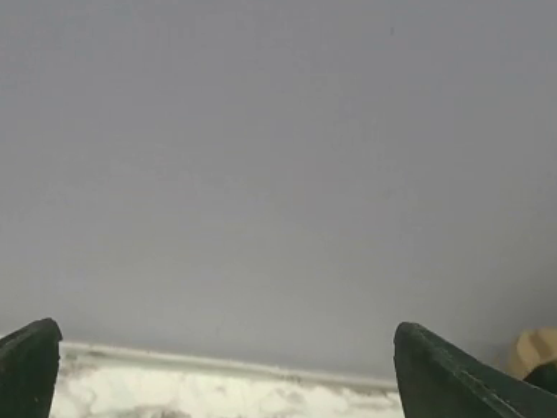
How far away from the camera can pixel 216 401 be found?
2.440ft

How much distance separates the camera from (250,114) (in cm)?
59.1

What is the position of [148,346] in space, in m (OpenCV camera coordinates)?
(-0.184, 0.194, 0.773)

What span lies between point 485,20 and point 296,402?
0.54m

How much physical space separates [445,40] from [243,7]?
20.5 cm

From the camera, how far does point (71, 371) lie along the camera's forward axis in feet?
2.29

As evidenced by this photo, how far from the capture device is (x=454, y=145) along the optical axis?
66.0cm

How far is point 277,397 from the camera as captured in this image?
0.79 meters

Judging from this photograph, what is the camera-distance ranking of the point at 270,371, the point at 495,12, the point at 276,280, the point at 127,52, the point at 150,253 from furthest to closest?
the point at 270,371 > the point at 276,280 > the point at 150,253 > the point at 495,12 > the point at 127,52

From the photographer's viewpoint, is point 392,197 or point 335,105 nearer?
point 335,105

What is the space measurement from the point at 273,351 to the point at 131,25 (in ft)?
1.64

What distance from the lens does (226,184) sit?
2.090 ft

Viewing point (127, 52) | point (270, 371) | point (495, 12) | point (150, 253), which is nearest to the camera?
point (127, 52)

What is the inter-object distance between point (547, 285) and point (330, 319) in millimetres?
328

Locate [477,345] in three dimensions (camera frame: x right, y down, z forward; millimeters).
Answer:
(309, 213, 872)

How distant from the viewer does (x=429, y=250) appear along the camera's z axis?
0.76m

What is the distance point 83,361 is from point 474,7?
0.61 meters

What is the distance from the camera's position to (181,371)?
0.77m

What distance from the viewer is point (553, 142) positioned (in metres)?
0.68

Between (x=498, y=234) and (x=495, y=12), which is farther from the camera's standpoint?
(x=498, y=234)

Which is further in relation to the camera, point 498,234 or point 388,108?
point 498,234

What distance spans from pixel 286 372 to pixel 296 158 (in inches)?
14.22

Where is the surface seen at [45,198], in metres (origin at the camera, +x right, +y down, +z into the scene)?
(-0.256, -0.011, 0.608)
